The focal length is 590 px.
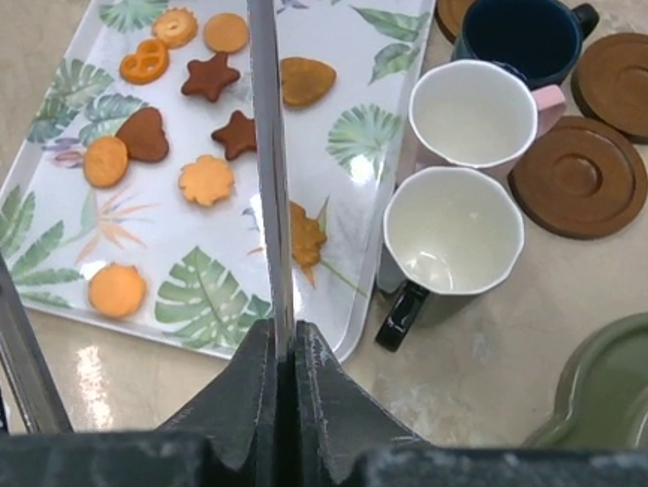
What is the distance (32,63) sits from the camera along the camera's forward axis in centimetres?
52.9

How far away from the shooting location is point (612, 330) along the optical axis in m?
0.432

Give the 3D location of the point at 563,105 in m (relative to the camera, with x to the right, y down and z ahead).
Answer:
(0.163, -0.094, 0.411)

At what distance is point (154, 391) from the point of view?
42.0 centimetres

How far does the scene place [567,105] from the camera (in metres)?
0.523

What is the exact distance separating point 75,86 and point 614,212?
1.524ft

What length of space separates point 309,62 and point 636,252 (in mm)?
307

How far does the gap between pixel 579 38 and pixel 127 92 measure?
1.202 feet

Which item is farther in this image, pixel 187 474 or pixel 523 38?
pixel 523 38

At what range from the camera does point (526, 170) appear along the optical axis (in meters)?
0.487

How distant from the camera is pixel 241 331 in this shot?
43.4 centimetres

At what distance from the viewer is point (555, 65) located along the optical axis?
460 millimetres

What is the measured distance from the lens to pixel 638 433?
28.0cm

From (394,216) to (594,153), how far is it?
232mm

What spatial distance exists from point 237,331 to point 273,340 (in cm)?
31.8

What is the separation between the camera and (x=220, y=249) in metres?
0.457

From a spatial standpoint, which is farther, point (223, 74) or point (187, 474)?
point (223, 74)

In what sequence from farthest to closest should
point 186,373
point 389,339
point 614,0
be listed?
point 614,0 > point 186,373 > point 389,339

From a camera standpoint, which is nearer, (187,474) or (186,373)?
(187,474)

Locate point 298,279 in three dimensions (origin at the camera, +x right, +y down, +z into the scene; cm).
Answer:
(-2.0, 2.8, 45.0)

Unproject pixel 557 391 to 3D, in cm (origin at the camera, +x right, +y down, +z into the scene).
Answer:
(16.8, 10.7, 42.8)

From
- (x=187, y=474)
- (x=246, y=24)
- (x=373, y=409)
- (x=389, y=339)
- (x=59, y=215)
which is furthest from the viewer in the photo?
(x=246, y=24)

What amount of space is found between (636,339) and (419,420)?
0.170m
